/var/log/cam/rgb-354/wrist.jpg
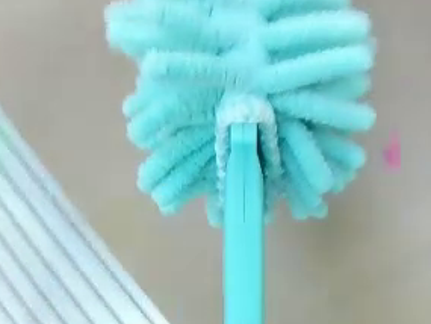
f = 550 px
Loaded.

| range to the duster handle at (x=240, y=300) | 12cm. |
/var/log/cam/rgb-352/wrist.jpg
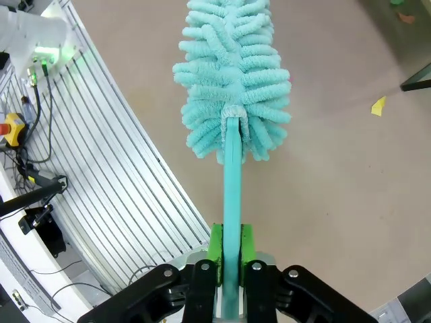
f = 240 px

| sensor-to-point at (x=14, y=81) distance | 56cm. |
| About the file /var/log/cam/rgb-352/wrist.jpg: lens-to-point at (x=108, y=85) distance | 52cm. |
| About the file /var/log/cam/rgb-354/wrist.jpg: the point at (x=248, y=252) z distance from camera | 12cm. |
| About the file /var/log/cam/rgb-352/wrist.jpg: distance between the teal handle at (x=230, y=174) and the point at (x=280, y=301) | 7cm. |
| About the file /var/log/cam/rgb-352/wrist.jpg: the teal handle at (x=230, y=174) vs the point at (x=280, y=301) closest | The point at (x=280, y=301). |
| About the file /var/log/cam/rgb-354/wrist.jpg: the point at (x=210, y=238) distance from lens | 42cm. |
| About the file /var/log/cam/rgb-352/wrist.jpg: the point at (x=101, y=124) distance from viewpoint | 54cm. |
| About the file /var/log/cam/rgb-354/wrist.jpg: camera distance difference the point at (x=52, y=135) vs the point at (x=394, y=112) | 8cm. |
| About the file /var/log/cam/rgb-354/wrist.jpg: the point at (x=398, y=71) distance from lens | 40cm. |
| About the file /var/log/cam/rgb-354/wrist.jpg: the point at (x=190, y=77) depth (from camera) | 13cm. |
